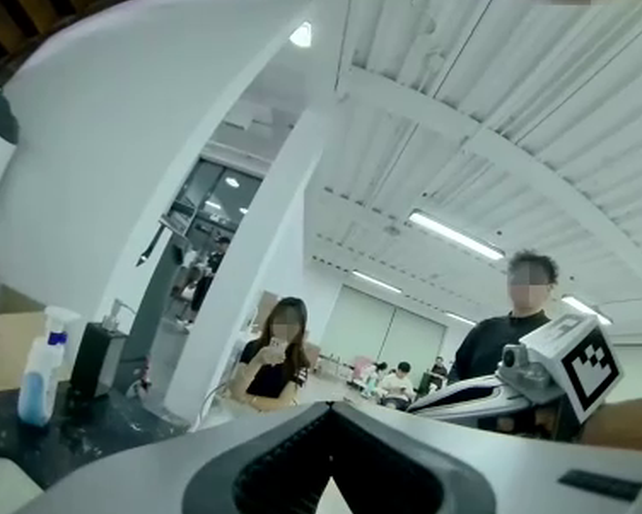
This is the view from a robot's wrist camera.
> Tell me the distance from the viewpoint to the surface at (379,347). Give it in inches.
184.1 inches
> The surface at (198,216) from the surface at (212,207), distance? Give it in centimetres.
43.4 centimetres
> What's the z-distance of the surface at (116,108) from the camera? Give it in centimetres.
82.1 centimetres
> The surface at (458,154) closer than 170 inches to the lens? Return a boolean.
true
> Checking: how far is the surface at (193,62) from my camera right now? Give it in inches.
35.7 inches
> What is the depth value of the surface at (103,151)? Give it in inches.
30.2 inches
